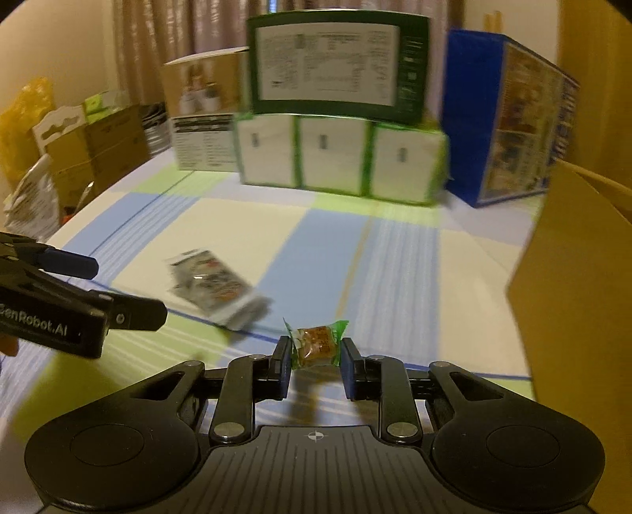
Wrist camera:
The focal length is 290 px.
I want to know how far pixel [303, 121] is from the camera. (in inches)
12.1 in
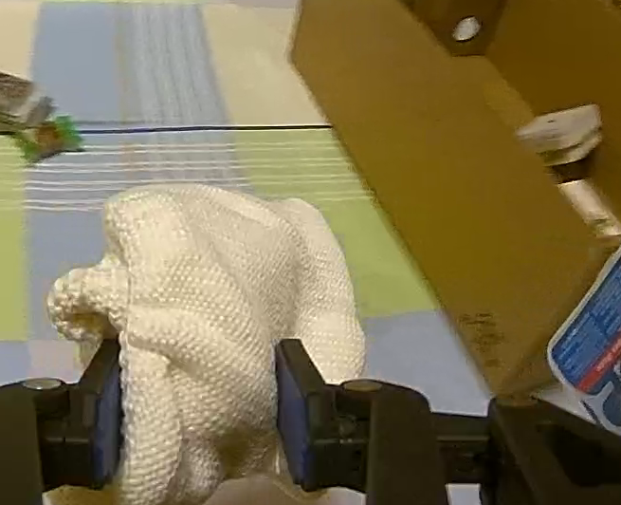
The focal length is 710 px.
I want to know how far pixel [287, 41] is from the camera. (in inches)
23.9 in
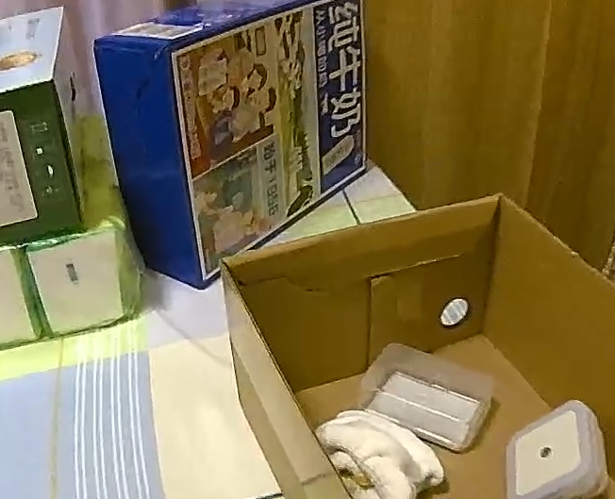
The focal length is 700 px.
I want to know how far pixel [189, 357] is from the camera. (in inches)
22.2 in
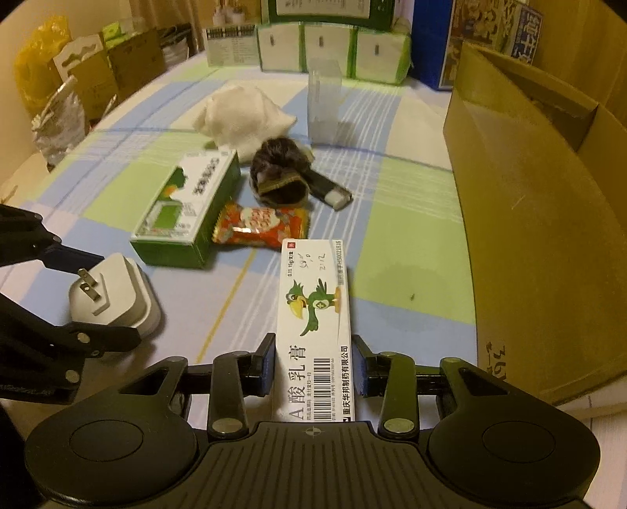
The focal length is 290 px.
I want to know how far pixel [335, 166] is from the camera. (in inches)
11.0 in
